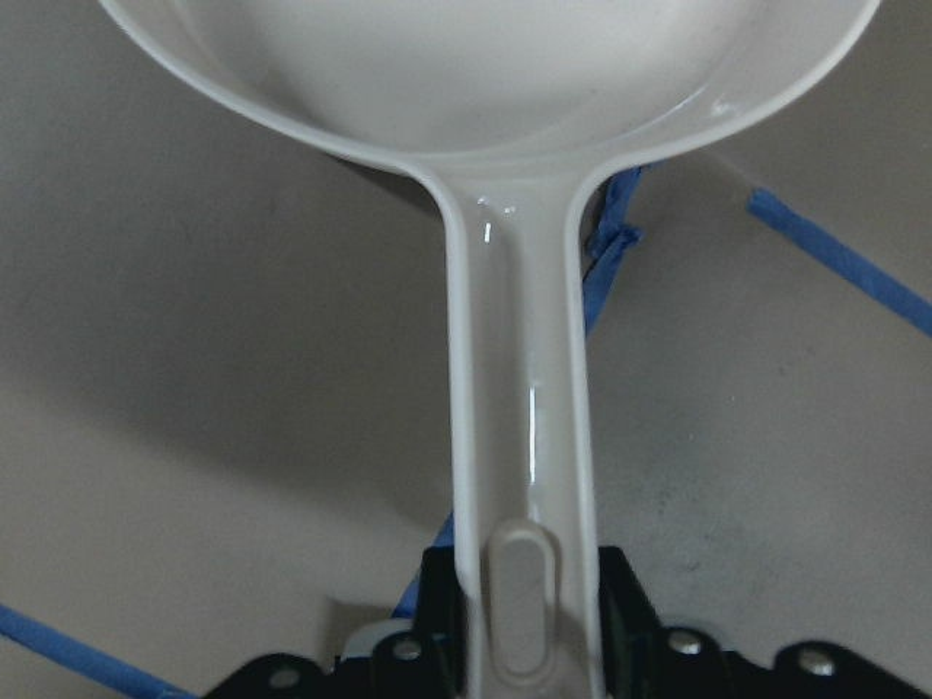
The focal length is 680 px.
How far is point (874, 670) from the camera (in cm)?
10.1
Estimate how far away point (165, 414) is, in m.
0.214
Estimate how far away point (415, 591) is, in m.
0.229
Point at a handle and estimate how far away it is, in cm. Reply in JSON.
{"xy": [522, 452], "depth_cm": 14.8}
